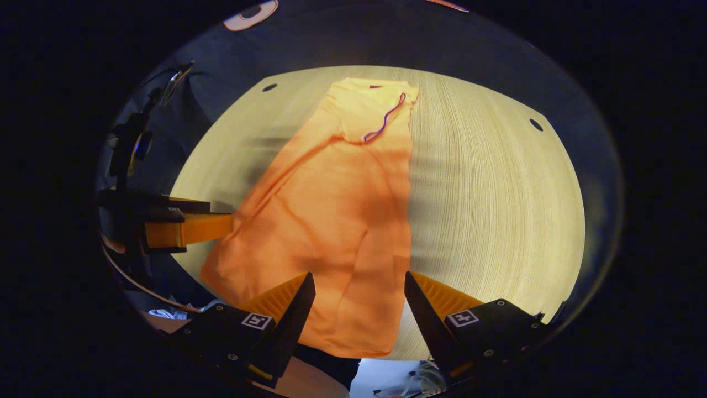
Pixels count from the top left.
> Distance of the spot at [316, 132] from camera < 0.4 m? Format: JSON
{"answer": true}
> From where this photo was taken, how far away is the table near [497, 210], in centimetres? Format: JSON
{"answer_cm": 18.8}
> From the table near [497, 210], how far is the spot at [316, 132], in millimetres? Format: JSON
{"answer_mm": 301}
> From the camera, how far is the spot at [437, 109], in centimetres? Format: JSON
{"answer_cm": 27.6}
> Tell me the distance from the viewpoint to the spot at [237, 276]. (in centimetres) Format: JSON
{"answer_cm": 19.3}
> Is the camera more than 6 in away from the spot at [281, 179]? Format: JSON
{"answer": true}
